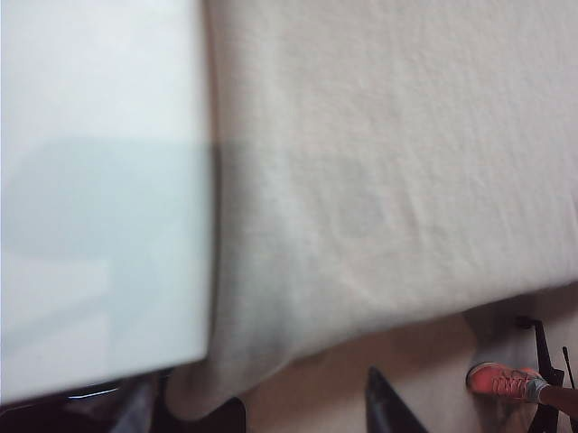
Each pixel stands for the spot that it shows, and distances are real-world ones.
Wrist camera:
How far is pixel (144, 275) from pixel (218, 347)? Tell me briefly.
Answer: Somewhere around 26 mm.
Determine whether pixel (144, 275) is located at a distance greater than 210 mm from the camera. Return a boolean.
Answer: False
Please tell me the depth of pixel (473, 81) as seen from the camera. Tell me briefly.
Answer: Somewhere near 191 mm.
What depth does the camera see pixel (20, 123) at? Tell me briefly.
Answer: Its depth is about 76 mm.
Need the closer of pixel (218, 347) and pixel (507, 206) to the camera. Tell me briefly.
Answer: The nearer one is pixel (218, 347).
